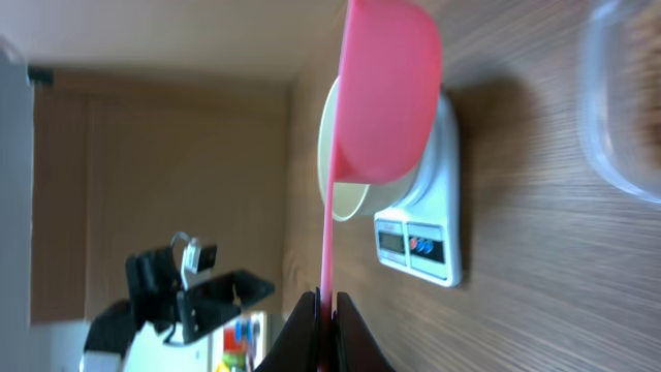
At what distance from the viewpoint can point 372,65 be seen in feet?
0.360

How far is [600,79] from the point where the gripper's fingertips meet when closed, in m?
0.164

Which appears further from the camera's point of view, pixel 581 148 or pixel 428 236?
pixel 428 236

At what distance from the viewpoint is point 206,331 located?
450 millimetres

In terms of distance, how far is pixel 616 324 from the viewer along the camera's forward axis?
0.673ft

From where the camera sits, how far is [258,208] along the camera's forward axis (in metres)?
1.131

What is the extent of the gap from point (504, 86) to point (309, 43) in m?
0.675

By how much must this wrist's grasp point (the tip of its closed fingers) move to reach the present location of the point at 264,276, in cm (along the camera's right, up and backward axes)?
(-21.1, -27.4, -104.3)

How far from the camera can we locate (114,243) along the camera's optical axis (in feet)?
3.282

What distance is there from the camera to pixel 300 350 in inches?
2.43

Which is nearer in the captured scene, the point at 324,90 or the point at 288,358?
the point at 288,358

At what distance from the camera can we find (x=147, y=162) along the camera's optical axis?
102.6 centimetres

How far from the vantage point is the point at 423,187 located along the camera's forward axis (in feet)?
1.126

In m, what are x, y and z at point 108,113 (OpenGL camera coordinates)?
(-0.653, 0.217, -0.995)

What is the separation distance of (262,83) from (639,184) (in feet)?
3.639

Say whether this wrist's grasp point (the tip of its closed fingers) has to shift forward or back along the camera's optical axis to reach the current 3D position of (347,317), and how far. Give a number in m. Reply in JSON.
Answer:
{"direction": "back", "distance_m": 0.020}

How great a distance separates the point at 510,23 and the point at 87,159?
1.107 meters

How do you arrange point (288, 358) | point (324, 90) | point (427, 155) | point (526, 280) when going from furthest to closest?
point (324, 90) > point (427, 155) > point (526, 280) > point (288, 358)

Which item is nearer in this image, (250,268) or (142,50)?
(142,50)

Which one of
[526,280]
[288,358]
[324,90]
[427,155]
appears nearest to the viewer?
[288,358]

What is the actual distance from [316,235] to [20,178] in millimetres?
2605

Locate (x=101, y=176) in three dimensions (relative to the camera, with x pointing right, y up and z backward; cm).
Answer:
(-67.1, 2.8, -98.9)

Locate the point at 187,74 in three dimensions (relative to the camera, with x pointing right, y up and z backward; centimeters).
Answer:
(-44.1, 35.0, -105.4)

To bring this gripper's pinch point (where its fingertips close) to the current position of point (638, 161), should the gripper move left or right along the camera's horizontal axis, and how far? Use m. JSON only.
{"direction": "right", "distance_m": 0.135}

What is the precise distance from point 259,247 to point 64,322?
0.595m

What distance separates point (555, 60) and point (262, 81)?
97.8 cm

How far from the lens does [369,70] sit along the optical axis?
0.360ft
